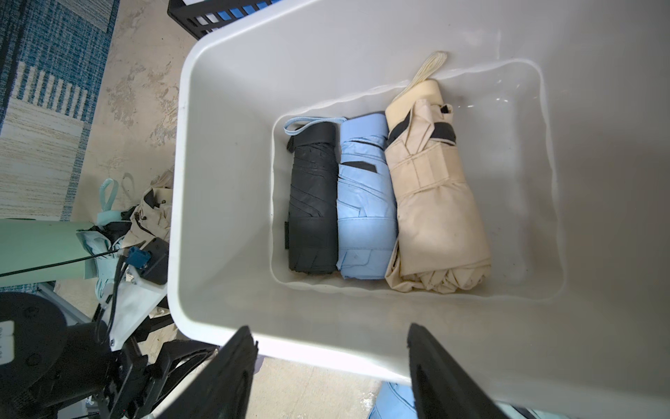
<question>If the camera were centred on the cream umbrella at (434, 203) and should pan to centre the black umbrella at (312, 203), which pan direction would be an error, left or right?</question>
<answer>Right.</answer>
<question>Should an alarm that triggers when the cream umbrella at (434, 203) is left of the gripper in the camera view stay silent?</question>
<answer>Yes.</answer>
